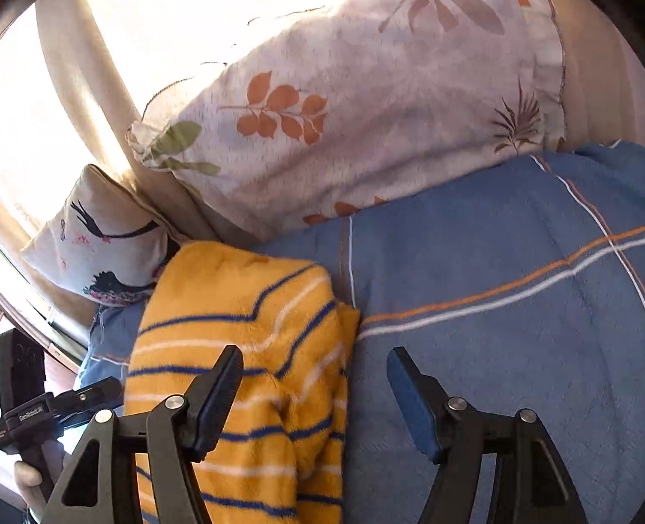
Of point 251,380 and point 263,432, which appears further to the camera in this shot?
point 251,380

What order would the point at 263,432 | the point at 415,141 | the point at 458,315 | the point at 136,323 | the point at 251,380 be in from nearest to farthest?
the point at 263,432 < the point at 251,380 < the point at 458,315 < the point at 415,141 < the point at 136,323

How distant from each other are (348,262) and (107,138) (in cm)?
37.2

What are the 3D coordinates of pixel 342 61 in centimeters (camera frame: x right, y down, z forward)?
(1.7, -15.7, 16.1)

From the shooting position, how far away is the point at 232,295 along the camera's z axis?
191mm

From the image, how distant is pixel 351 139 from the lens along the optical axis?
214mm

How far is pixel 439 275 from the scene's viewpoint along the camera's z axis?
178mm

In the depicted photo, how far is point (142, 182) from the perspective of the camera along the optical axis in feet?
1.016

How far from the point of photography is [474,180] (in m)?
0.220

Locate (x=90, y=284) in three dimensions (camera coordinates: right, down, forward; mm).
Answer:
(-406, 32, 326)

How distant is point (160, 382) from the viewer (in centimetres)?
15.3

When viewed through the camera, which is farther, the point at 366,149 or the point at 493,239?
the point at 366,149

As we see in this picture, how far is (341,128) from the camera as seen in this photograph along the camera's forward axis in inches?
8.06

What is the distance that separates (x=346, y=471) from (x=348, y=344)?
8.3cm

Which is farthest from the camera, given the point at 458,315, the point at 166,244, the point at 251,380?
the point at 166,244

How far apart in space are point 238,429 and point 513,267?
7.97 inches

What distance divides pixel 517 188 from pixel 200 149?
30.6 centimetres

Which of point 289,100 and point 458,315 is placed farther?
point 289,100

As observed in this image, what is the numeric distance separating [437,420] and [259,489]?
3.94 inches

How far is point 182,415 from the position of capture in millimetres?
61

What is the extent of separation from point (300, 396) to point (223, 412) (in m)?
0.055

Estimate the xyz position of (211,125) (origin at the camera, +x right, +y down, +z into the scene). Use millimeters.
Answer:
(-102, -131, 209)

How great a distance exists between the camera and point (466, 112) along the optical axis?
18.1 cm
